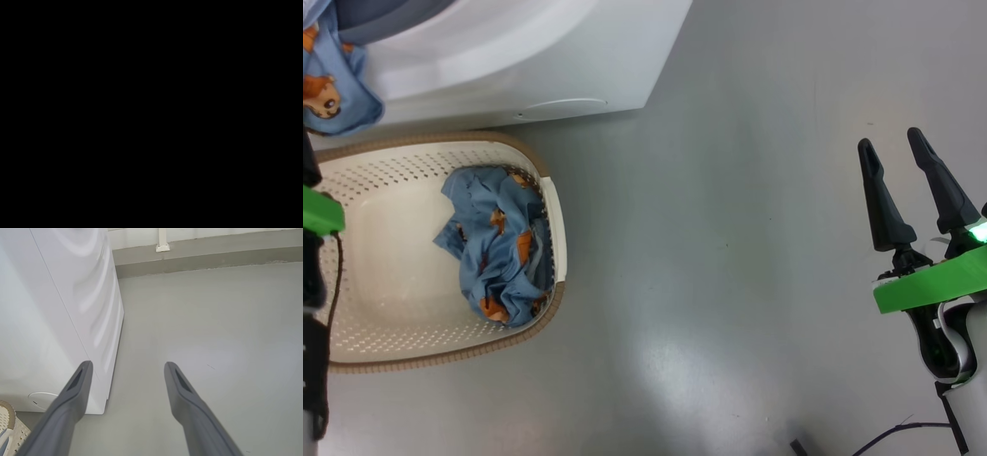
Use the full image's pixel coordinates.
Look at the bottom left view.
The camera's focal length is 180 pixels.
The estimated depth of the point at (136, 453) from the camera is 37.4 cm.
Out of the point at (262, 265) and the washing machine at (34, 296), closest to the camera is the washing machine at (34, 296).
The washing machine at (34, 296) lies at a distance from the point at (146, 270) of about 79.7 cm.
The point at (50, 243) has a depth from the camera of 21.5 cm.
